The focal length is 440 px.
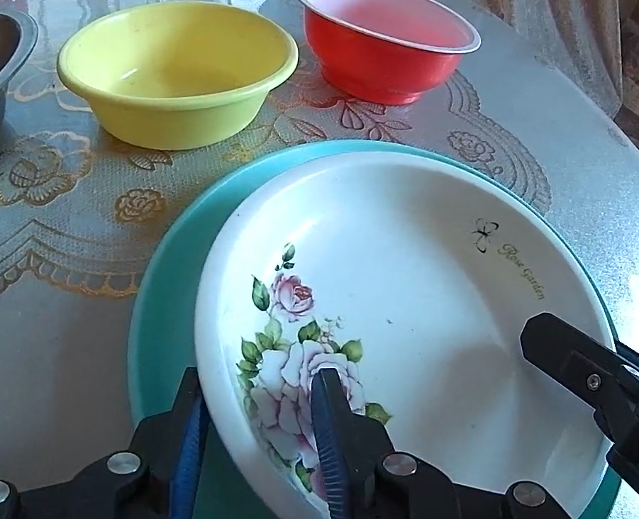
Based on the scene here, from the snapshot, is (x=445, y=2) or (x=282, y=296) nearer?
(x=282, y=296)

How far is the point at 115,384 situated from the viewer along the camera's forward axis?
12.7 cm

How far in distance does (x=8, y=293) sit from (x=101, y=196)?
59 millimetres

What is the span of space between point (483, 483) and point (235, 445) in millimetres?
86

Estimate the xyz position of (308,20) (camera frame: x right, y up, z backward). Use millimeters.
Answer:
(-2, 136, -223)

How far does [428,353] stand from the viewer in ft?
0.494

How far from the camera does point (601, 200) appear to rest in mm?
260

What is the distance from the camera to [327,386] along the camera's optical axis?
109 mm

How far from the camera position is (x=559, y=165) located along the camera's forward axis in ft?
0.885

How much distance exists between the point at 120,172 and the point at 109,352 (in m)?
0.090

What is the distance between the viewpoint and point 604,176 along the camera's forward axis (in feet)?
0.928

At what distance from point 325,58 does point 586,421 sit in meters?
0.224

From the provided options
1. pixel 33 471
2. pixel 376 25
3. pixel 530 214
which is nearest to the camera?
pixel 33 471

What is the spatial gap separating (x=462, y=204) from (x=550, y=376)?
78 mm

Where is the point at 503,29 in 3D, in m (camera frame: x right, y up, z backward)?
(0.228, 0.271, -0.436)

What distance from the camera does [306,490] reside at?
0.355 feet

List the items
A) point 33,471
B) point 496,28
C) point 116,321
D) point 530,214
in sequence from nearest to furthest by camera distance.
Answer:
point 33,471 < point 116,321 < point 530,214 < point 496,28

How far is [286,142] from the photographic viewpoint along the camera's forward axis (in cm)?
21.5

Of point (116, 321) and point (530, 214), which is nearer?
point (116, 321)

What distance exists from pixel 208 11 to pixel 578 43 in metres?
1.256

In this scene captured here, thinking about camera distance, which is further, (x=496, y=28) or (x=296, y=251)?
(x=496, y=28)

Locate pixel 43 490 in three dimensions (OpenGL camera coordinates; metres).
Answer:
(-0.052, -0.046, -0.063)

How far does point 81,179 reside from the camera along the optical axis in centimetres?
17.5
